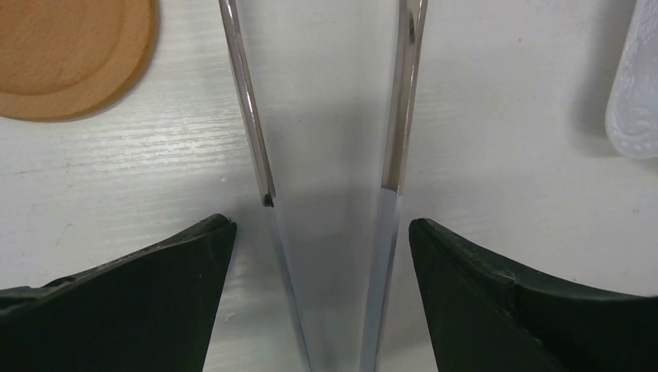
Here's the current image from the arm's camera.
Tell me how far into the scene the point at <226, 46> sits, measured from the camera. No need to be exact. Answer: Approx. 14 centimetres
Could you figure out which of the point at <490, 353> and the point at <438, 89> is farther away? Answer: The point at <438, 89>
which is nearer, the point at <134, 180> or the point at <528, 119> Answer: The point at <134, 180>
